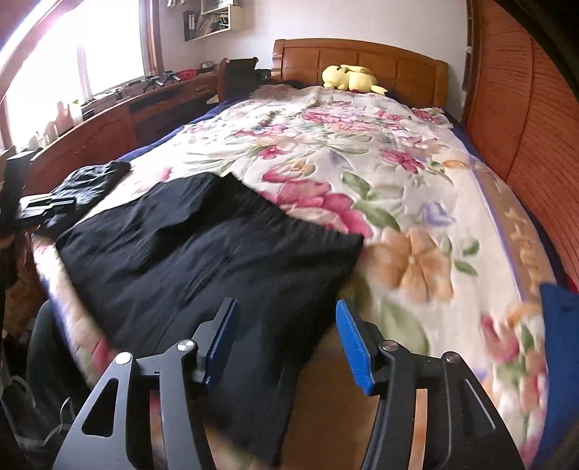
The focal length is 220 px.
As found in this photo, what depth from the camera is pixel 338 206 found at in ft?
1.482

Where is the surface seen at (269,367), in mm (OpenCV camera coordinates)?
(-25, 129, 212)

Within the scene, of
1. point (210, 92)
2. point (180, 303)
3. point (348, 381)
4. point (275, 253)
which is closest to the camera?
point (348, 381)

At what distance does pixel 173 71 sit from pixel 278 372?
231.6cm

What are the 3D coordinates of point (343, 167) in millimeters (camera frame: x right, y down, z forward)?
(136, -211, 568)

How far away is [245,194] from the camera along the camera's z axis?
0.415 m

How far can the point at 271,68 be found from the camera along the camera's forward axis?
4.884 ft

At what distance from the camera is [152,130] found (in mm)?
1148

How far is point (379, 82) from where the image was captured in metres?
1.261

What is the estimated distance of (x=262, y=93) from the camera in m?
1.348

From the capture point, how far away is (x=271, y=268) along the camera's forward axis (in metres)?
0.303

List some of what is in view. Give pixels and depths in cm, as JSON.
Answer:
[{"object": "floral blanket", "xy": [362, 152], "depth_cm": 64.7}, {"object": "black garment", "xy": [203, 253], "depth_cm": 31.7}]

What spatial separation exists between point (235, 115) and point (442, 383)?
126.9cm

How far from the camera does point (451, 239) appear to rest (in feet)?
1.225

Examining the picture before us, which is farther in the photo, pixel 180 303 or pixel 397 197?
pixel 397 197

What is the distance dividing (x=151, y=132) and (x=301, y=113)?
3.306 ft

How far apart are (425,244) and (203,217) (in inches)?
16.22

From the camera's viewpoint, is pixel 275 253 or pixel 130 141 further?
pixel 130 141
